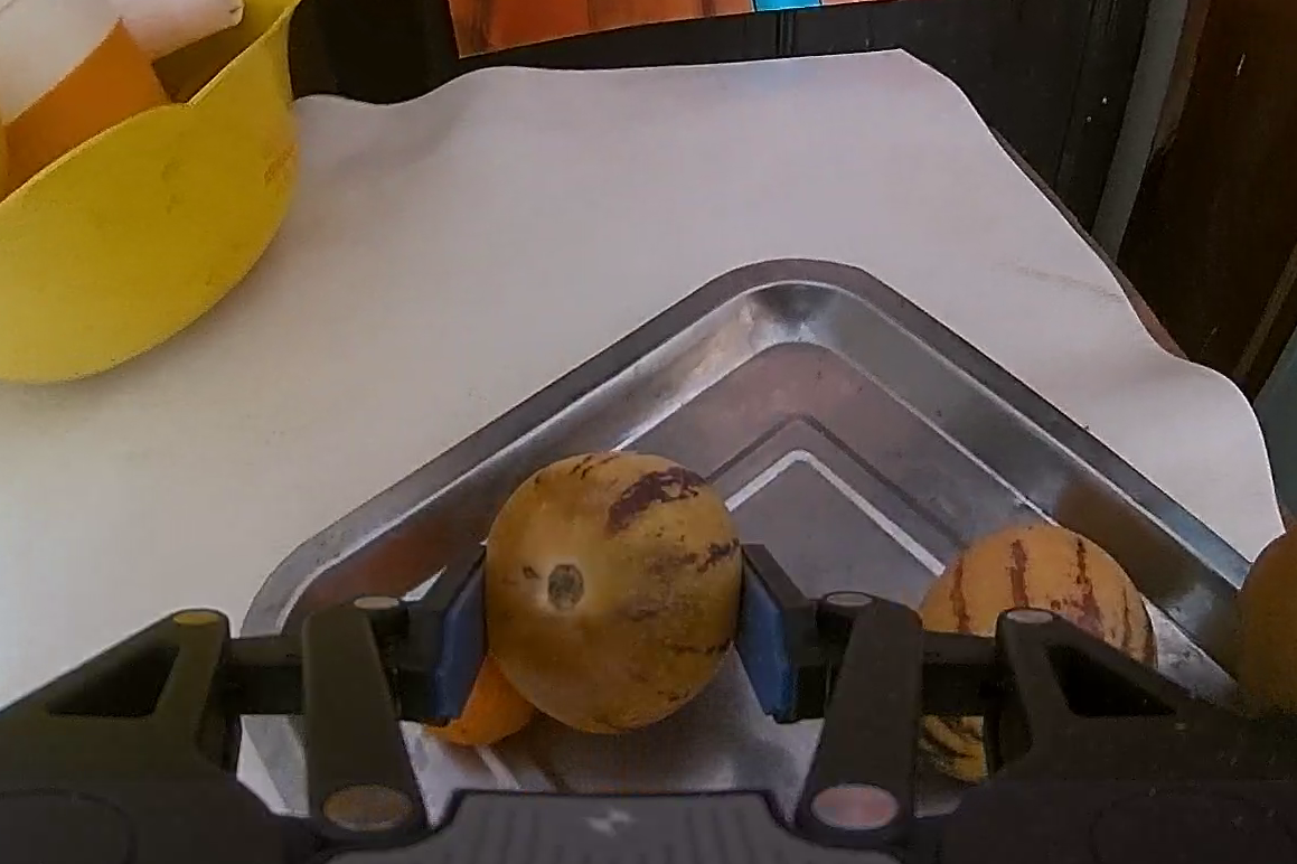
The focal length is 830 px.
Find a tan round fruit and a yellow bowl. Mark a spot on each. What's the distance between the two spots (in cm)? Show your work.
Tan round fruit: at (612, 556), depth ≈ 12.8 cm
Yellow bowl: at (128, 238), depth ≈ 20.8 cm
Gap in the image plane ≈ 15.4 cm
Depth gap = 20.8 − 12.8 = 8.0 cm
Total distance = √(gap in the image plane² + depth gap²) = √(15.4² + 8.0²) = 17.4 cm
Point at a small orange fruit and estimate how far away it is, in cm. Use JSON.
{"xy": [494, 713], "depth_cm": 15.0}
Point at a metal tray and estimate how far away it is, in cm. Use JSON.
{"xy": [861, 440], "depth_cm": 20.6}
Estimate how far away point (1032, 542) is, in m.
0.144
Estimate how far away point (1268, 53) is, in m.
0.544
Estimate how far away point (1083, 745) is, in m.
0.062
